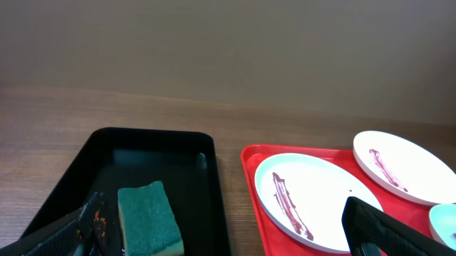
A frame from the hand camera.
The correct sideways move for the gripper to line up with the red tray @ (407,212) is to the right.
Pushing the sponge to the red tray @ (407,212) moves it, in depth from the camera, farther
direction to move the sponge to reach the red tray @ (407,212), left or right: right
